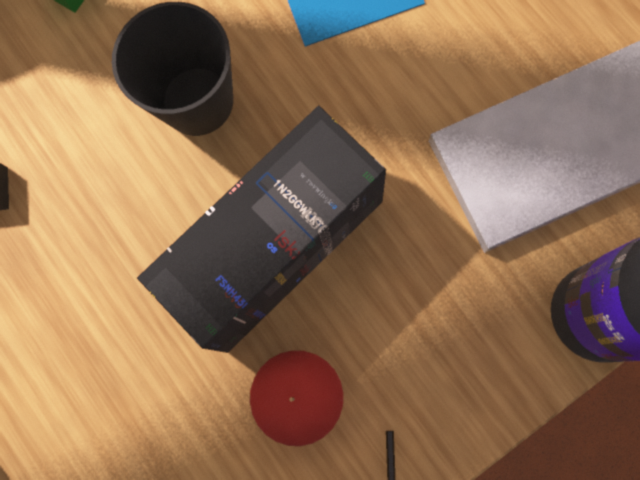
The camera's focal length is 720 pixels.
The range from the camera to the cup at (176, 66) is 0.596 m.
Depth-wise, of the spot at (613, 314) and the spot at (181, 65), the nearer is the spot at (613, 314).
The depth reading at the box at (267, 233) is 0.482 m.
